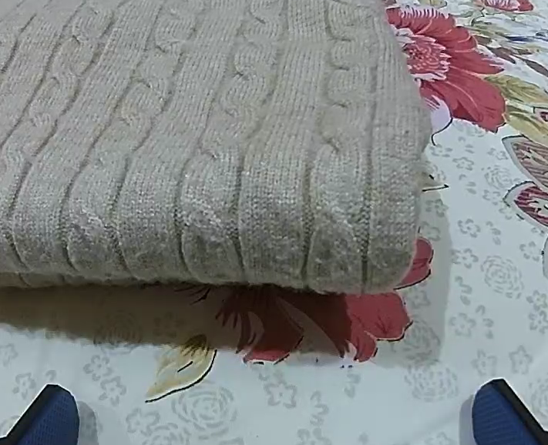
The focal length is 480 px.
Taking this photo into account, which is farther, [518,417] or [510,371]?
[510,371]

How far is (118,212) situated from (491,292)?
0.109m

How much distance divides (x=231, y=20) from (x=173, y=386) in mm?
116

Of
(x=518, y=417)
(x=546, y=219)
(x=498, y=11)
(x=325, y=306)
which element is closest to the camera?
(x=518, y=417)

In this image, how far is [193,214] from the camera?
0.333ft

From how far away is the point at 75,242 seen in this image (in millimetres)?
105

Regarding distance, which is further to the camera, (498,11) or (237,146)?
(498,11)

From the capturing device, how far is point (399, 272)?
0.334 feet

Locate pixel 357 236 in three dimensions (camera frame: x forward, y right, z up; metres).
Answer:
(0.098, 0.017, -0.003)

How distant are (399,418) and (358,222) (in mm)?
54

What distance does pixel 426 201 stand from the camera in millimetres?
159

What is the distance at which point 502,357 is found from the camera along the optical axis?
0.400ft

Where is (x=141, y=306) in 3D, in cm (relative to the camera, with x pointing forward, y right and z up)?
(13.3, -3.8, -2.4)

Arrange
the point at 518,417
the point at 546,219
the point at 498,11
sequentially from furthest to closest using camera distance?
the point at 498,11 → the point at 546,219 → the point at 518,417

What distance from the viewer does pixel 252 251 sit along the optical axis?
103mm

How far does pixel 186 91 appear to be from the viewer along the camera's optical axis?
126 millimetres

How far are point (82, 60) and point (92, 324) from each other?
0.082 m

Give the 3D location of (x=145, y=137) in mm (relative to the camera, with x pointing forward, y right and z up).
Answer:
(115, -32, 21)

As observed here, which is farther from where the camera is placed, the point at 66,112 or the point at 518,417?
the point at 66,112

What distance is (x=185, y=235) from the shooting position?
10.2cm

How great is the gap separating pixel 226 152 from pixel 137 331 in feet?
0.187

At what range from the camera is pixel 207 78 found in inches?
5.12

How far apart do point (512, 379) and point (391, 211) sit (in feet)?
0.216
